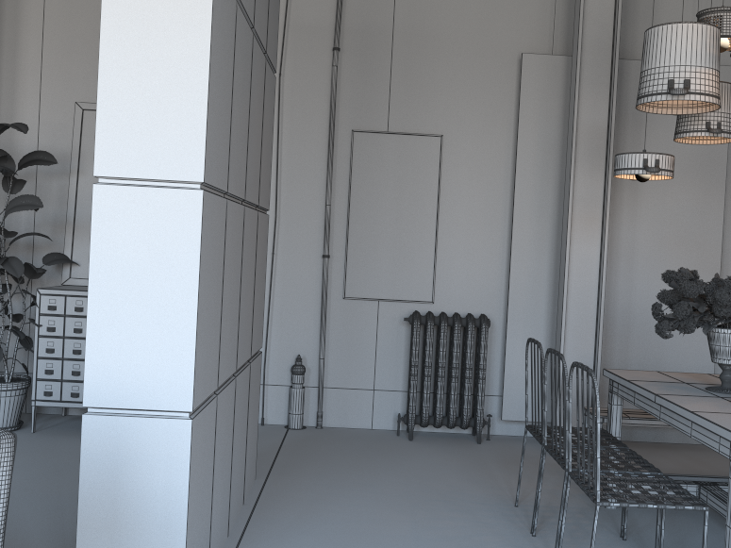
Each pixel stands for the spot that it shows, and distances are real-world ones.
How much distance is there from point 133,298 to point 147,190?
39cm

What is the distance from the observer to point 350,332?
6631 millimetres

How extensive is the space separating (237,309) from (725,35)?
2883mm

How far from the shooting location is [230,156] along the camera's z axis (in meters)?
3.53

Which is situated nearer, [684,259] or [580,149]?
[580,149]

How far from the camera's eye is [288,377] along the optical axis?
664 cm

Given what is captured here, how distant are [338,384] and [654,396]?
3.10m

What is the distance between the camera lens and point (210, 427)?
3.40 metres

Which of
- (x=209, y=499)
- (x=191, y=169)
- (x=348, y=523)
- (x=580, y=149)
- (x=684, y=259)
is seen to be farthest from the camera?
(x=684, y=259)

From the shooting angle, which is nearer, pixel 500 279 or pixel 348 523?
pixel 348 523

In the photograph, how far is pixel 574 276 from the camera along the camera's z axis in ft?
19.7

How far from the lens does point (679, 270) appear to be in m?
4.46

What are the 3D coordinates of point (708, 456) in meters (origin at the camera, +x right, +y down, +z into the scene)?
(2.60, 1.38, 6.26)

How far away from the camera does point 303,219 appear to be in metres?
6.61

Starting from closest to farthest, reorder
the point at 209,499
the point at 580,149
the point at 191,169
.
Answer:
the point at 191,169 → the point at 209,499 → the point at 580,149

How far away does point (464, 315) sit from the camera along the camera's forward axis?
6629 millimetres

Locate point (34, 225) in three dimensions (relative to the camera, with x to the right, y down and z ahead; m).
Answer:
(-2.58, -0.38, 6.61)

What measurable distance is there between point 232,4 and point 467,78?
11.5ft

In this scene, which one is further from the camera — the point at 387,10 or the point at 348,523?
the point at 387,10

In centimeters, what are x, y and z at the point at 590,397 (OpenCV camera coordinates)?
(164, 90, 602)

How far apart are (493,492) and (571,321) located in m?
1.57

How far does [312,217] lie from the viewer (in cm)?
661

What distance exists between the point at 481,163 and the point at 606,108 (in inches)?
42.6
